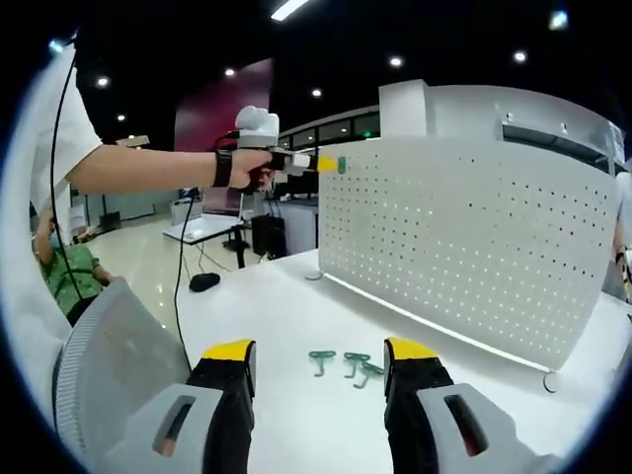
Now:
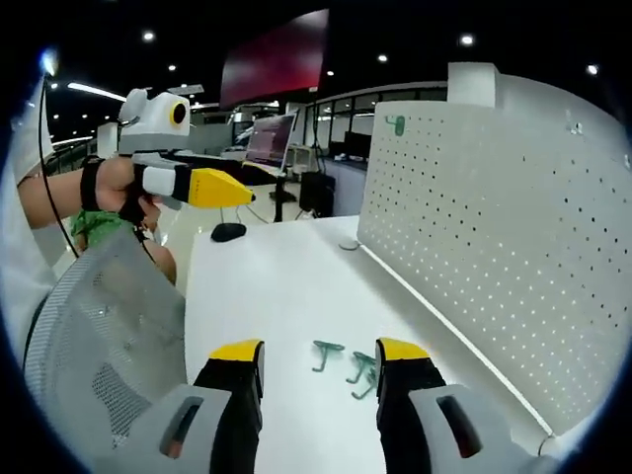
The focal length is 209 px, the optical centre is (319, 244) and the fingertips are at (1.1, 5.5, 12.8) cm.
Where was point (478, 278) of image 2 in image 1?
[440, 277]
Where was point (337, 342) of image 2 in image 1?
[328, 349]
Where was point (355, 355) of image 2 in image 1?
[346, 356]
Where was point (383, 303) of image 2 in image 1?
[359, 315]
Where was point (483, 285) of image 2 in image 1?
[445, 281]
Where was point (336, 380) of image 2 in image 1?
[335, 380]
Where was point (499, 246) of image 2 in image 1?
[450, 246]
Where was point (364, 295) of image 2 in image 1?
[340, 312]
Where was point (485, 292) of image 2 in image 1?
[448, 286]
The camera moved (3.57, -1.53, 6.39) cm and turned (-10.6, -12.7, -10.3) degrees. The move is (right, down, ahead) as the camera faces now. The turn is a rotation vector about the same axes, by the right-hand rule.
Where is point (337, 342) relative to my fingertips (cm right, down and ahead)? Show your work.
Same point in image 1: (328, 349)
Lens distortion: too large to triangulate
Estimated depth ≈ 28.1 cm
Right of the camera ≈ 2.7 cm
Down from the camera ≈ 14.4 cm
From the fingertips = (right, down, depth) - fingertips = (2.7, 14.4, 28.1) - (1.1, 5.5, 12.8) = (1.6, 8.9, 15.3) cm
Between the fingers? no
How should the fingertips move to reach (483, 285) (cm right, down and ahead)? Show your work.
Same point in image 1: (445, 281)
Lens distortion: too large to triangulate
Estimated depth ≈ 24.3 cm
Right of the camera ≈ 25.2 cm
Down from the camera ≈ 6.4 cm
From the fingertips = (right, down, depth) - fingertips = (25.2, 6.4, 24.3) - (1.1, 5.5, 12.8) = (24.1, 0.9, 11.5) cm
Between the fingers? no
